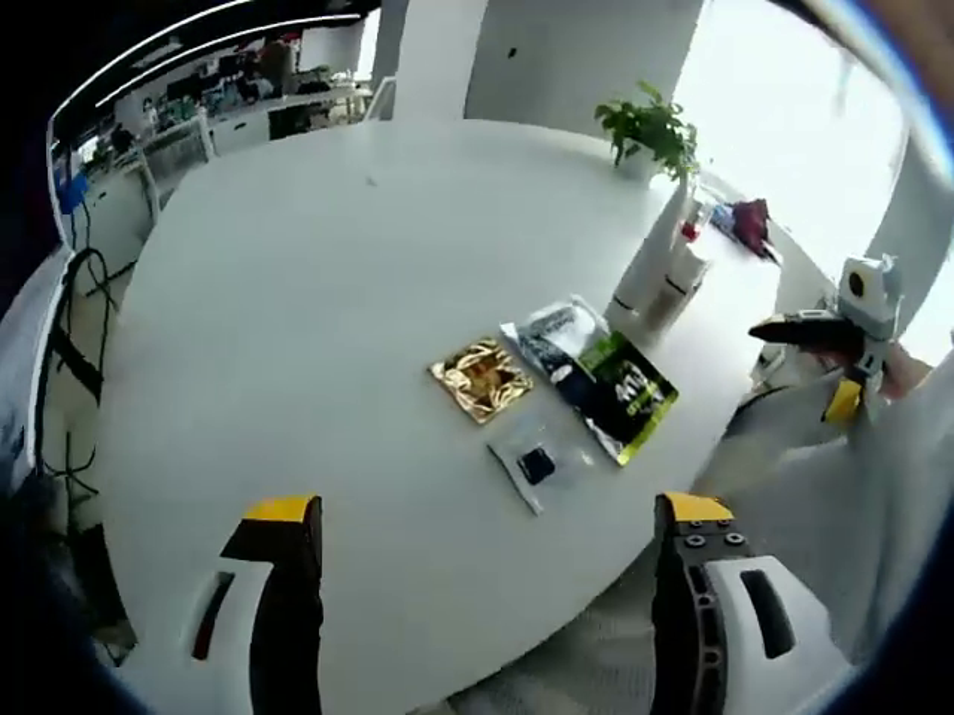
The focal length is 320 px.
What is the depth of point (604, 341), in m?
0.30
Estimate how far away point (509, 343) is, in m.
0.28
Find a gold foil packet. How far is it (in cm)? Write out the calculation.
Pixel: (482, 379)
Edges: (460, 352), (507, 406)
Size in pixels = sqrt((507 - 460)**2 + (406 - 352)**2) = 72 px
Actual size ~ 6.0 cm
Depth = focal length * actual size / size in pixels = 320 * 6.0 / 72 = 26.7 cm
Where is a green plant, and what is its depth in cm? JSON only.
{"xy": [653, 127], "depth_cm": 67.8}
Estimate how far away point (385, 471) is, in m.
0.19
